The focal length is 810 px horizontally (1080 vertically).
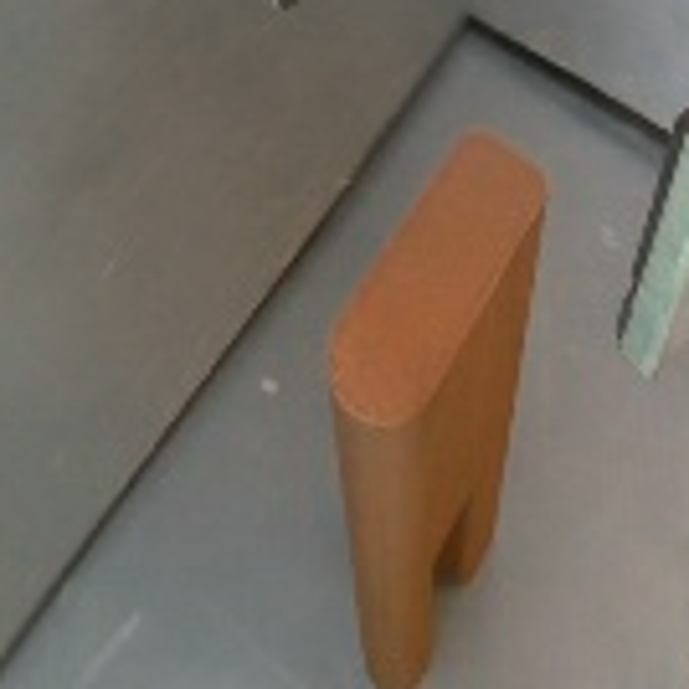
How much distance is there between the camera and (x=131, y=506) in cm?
32.3

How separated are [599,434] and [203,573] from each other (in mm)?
160

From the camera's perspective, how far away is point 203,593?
30.7cm

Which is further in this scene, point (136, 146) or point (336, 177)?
point (336, 177)

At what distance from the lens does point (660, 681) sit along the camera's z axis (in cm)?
28.0

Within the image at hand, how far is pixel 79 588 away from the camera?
1.021 ft

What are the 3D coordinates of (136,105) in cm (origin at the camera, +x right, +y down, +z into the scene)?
(-8.0, -7.0, 31.7)

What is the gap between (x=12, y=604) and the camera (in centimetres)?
29.6

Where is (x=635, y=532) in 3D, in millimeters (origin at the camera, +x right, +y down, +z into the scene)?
(111, 54, 303)

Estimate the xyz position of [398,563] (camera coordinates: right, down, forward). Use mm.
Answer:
(14, 41, 206)

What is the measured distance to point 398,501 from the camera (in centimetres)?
18.3

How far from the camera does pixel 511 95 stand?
400 mm

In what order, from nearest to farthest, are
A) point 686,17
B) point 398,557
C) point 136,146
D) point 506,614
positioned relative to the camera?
point 398,557 → point 506,614 → point 136,146 → point 686,17

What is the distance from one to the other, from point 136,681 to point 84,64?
17.0 centimetres

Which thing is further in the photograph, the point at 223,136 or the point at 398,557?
the point at 223,136

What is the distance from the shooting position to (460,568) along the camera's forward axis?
11.42 inches

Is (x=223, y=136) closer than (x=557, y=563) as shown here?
No

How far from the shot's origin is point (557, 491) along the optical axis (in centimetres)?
31.2

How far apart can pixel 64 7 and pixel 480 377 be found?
0.201m

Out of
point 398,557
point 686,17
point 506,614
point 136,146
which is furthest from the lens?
point 686,17

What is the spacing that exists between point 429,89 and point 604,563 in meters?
0.198

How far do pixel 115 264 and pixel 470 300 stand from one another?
0.184 m

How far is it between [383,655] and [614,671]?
88mm
